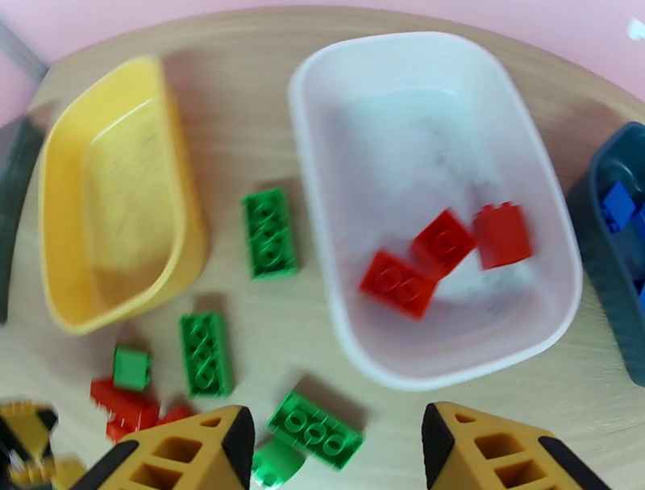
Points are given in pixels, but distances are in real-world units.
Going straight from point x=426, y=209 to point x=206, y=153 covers 19.8 centimetres.
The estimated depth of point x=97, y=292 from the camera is 26.5 centimetres.
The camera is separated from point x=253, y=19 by 31.7 centimetres.
